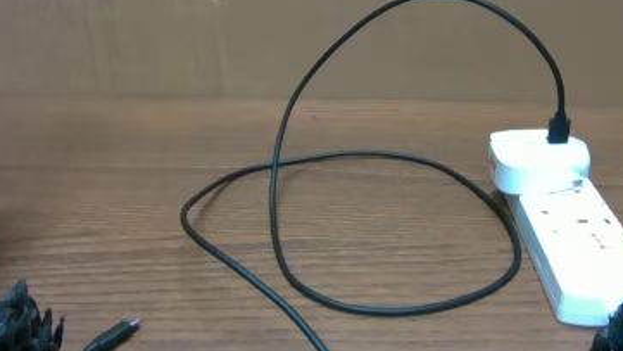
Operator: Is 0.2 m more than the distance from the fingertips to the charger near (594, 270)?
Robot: no
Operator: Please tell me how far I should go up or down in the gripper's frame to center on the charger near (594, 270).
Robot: 0.151 m down
